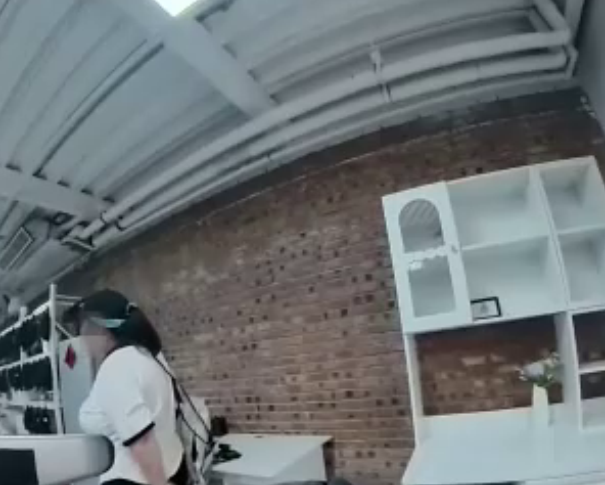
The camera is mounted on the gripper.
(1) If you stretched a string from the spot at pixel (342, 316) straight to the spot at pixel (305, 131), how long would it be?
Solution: 109 cm.
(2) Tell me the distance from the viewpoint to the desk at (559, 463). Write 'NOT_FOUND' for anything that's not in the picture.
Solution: 61 cm.
